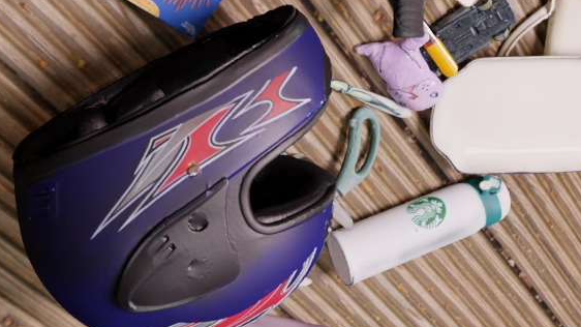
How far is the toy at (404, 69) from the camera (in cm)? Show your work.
Edge pixels: (354, 48), (437, 101)
Real span ≈ 10.8 cm
Span in the image = √((437 − 354)² + (101 − 48)²) = 98 px
Focal length ≈ 950 px
Depth = focal length × real span ÷ span in the image = 950 × 10.8 ÷ 98 = 104.7 cm
